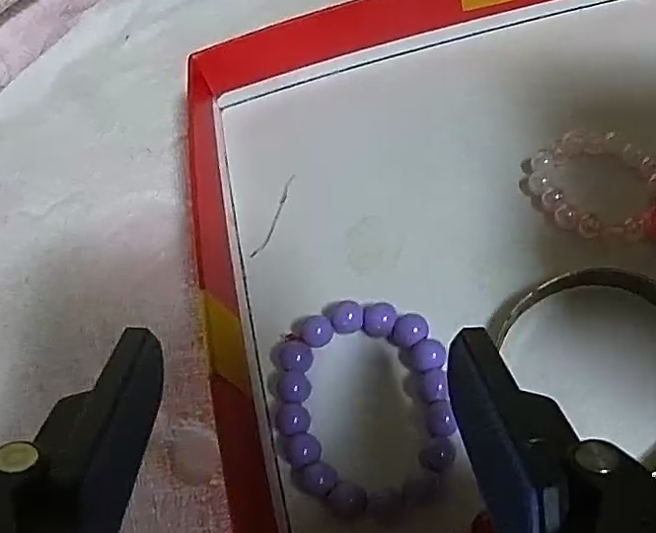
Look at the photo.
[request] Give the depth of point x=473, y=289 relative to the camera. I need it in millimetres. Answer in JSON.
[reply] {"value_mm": 174}
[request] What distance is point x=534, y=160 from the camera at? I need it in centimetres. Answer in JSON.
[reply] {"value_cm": 19.5}
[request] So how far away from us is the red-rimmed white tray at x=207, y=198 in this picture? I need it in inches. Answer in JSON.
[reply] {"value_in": 7.4}
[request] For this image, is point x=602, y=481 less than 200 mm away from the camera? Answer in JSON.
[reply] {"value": true}
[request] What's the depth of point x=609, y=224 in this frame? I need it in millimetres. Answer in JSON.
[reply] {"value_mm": 176}
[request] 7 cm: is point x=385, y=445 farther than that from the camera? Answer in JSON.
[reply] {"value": true}
